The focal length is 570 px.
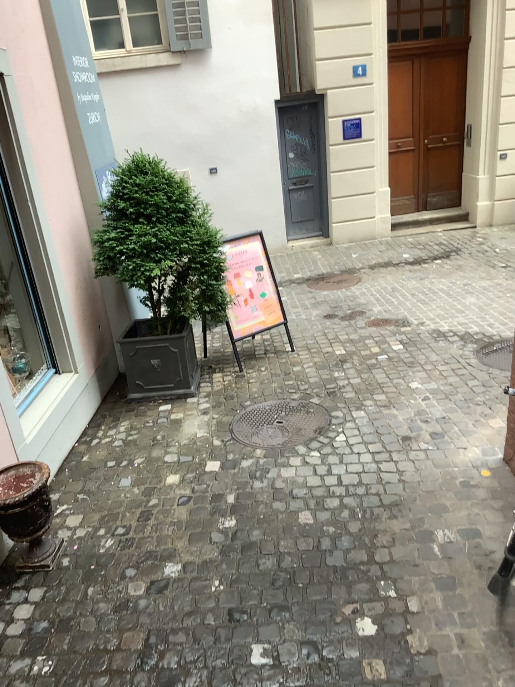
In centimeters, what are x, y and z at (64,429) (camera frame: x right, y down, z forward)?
(-129, 63, 384)

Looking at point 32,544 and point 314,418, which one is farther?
point 314,418

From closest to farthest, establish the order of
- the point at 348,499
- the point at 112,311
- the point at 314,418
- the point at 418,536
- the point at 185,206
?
the point at 418,536 < the point at 348,499 < the point at 314,418 < the point at 185,206 < the point at 112,311

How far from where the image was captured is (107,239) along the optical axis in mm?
4328

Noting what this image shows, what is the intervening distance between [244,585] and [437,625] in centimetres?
87

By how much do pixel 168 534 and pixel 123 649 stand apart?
683mm

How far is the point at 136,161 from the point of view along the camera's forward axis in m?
4.27

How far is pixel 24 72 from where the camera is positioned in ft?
12.7

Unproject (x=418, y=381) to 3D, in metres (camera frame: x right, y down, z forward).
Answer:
(1.23, 0.34, 4.34)

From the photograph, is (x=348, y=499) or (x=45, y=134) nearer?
(x=348, y=499)

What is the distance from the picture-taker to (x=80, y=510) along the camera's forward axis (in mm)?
3320

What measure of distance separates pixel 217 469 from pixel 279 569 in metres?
0.92

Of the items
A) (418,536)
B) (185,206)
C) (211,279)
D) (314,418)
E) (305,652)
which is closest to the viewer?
(305,652)

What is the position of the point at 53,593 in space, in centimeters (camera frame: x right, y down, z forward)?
(-98, 124, 277)

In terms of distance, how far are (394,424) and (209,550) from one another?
1553 millimetres

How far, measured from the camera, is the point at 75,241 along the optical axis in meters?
4.33

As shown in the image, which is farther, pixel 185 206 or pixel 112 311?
pixel 112 311

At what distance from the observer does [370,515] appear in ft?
9.90

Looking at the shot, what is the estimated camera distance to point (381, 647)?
2318mm

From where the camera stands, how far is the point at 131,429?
13.7ft

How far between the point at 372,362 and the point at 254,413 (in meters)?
1.18

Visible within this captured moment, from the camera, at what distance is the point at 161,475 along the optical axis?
3.56m

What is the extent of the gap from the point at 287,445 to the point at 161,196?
2016mm
